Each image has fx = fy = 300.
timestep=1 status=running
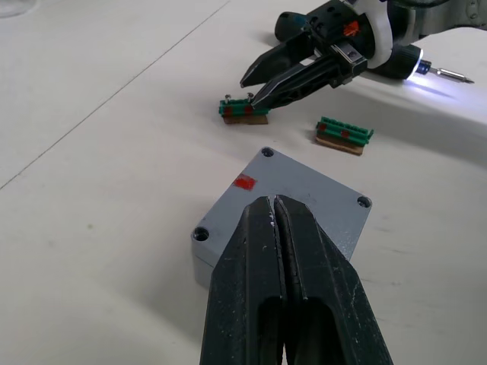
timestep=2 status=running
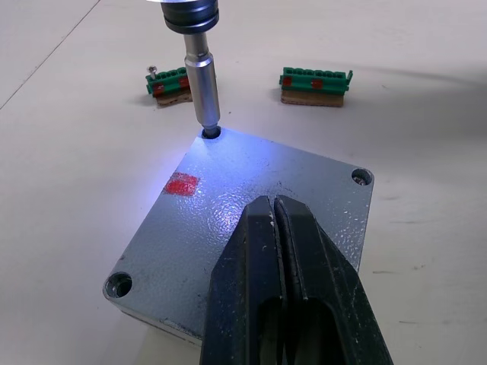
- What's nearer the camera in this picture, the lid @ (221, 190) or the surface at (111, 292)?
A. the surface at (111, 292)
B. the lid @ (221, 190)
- A
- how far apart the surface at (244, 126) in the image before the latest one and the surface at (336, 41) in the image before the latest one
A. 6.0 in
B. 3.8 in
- B
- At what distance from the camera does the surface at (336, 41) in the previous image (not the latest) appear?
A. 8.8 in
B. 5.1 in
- A
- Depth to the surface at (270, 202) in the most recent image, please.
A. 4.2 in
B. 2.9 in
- A
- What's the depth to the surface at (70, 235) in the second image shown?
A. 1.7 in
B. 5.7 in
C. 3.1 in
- B
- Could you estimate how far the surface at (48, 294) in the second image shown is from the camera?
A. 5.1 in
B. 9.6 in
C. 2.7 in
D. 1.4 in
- A
